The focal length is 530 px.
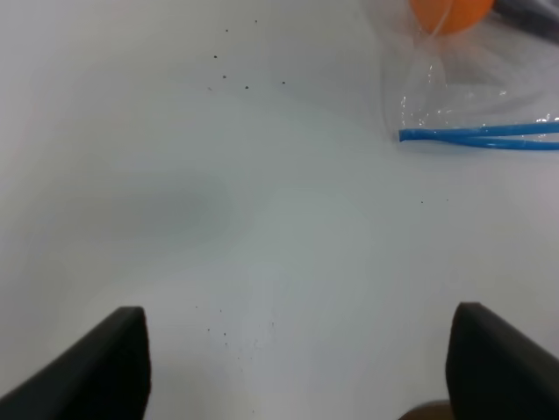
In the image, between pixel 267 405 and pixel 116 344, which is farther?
pixel 267 405

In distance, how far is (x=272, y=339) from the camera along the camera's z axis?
14.90 inches

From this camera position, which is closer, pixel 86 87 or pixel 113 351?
pixel 113 351

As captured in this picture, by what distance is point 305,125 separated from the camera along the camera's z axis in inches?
18.00

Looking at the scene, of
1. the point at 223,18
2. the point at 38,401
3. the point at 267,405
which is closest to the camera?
the point at 38,401

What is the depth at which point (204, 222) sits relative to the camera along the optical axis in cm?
41.2

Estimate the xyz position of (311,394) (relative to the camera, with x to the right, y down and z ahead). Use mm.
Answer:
(22, 127, 366)

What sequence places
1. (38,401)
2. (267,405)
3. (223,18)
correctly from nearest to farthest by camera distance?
(38,401)
(267,405)
(223,18)

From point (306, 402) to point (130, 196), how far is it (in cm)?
20.4

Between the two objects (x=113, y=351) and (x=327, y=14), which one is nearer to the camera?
(x=113, y=351)

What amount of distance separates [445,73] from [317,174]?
166mm

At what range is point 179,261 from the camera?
398 millimetres

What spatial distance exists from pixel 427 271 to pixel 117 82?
0.305m

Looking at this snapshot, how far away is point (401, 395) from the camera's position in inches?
14.57

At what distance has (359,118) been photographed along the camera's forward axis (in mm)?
464

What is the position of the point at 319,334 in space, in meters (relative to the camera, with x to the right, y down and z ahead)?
(0.029, 0.089, 0.382)

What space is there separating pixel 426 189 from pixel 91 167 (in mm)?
271

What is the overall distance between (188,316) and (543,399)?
0.317 meters

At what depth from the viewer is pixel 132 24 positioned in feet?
1.626

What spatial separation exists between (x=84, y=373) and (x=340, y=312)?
307 mm

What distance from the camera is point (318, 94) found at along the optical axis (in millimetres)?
472

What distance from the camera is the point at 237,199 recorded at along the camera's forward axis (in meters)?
0.423

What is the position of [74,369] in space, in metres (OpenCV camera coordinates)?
(-0.036, 0.028, 0.093)
